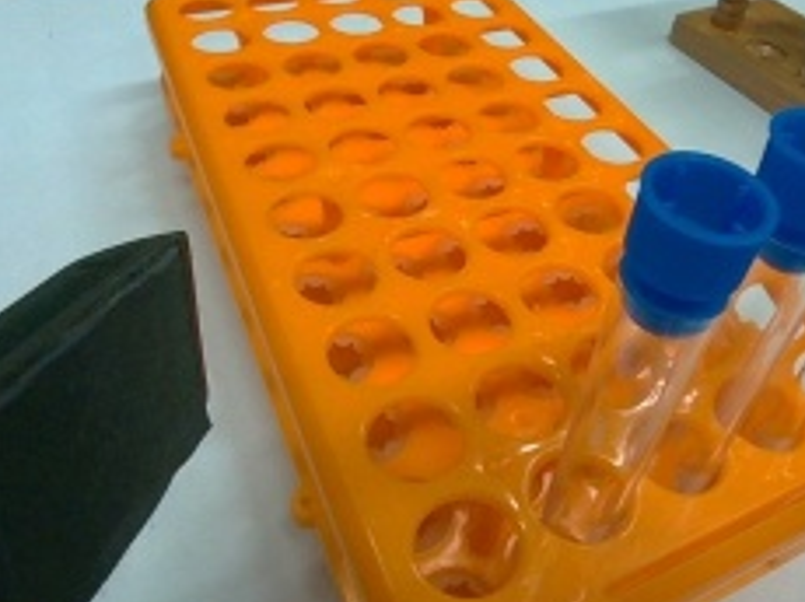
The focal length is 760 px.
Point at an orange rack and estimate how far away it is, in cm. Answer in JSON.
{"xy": [411, 148], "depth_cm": 20.9}
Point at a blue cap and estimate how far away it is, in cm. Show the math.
Position in the image: (694, 278)
Opposite edges: (633, 319), (730, 165)
Span in the image = √((730 - 633)² + (319 - 165)²) = 182 px
Physical span ≈ 2.2 cm
Depth = focal length · physical span / span in the image = 760 · 2.2 / 182 = 9.2 cm
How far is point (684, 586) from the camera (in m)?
0.131
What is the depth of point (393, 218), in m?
0.186
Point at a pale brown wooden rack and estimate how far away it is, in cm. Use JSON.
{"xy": [743, 36], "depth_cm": 36.0}
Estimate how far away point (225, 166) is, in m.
0.195
